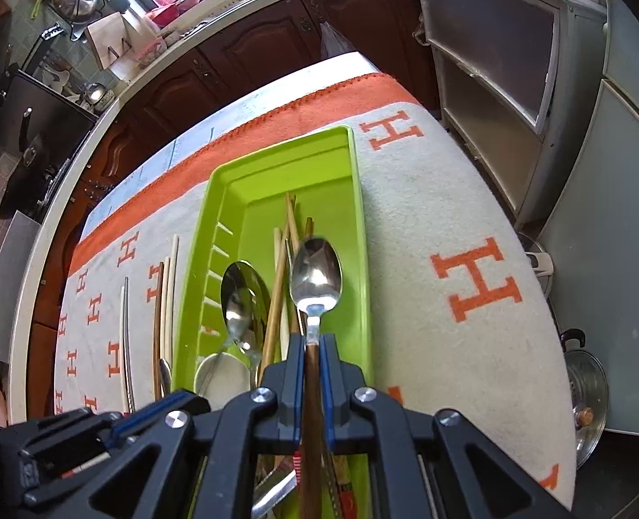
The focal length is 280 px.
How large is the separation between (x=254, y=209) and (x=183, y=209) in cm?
11.2

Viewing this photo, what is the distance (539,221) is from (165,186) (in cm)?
94.5

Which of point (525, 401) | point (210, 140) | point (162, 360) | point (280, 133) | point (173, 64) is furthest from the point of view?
point (173, 64)

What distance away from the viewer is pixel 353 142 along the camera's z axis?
0.163 m

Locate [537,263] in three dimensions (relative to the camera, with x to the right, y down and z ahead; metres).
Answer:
(0.582, 0.005, 0.560)

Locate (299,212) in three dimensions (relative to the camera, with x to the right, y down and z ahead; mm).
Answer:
(-15, -37, 213)

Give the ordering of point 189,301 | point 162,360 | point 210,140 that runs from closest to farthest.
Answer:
point 189,301
point 162,360
point 210,140

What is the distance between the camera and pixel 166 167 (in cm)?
36.9

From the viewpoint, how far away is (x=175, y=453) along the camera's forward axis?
1.94 inches

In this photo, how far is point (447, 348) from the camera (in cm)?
13.5

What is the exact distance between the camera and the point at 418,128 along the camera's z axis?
8.24 inches

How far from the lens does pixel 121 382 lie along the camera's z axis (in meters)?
0.216

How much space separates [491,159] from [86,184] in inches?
47.27

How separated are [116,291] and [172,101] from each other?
32.80 inches

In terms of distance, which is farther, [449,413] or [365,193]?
[365,193]

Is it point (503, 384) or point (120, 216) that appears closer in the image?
point (503, 384)

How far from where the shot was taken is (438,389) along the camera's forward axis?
0.127 metres

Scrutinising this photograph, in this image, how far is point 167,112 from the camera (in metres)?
0.802

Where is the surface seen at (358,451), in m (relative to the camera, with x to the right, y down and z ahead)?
(0.012, 0.056, 0.065)

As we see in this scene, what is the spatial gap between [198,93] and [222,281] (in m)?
0.929

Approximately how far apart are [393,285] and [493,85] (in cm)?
65.3

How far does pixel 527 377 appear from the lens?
4.29 inches

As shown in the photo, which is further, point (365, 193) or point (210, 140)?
point (210, 140)
